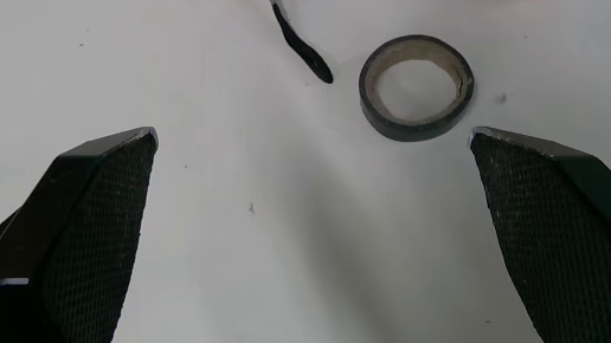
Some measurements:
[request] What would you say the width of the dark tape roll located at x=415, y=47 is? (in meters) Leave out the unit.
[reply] 0.041
